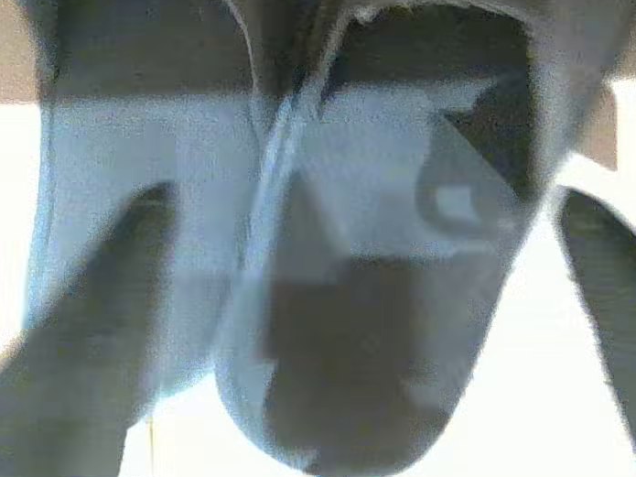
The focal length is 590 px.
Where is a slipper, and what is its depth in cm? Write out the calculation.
Location: (383, 137)
Edges: (290, 109), (540, 201)
Apparent size = sqrt((540 - 290)**2 + (201 - 109)**2) = 266 px
True size ~ 8.8 cm
Depth = focal length * true size / apparent size = 590 * 8.8 / 266 = 19.5 cm
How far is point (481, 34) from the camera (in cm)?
19.9
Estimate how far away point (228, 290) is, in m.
0.192
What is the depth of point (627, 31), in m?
0.199
